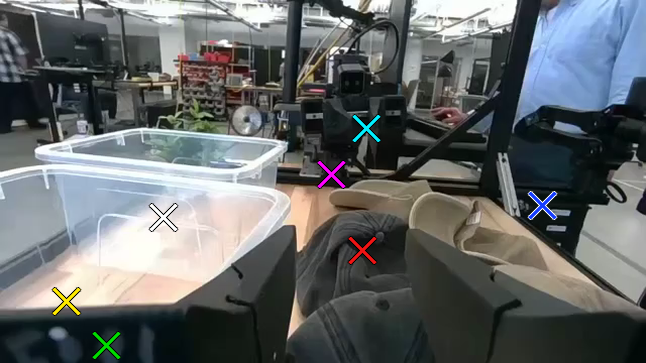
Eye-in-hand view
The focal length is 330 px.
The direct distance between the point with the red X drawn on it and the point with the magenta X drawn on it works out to 40 cm.
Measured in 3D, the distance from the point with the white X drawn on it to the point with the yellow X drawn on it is 13 cm.
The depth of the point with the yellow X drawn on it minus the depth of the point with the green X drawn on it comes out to 32 cm.
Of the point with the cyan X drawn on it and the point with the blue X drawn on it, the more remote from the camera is the point with the blue X drawn on it.
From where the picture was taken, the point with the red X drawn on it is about 38 cm away.
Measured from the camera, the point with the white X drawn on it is 39 cm away.
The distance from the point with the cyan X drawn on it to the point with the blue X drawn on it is 57 cm.
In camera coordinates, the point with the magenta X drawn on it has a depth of 77 cm.
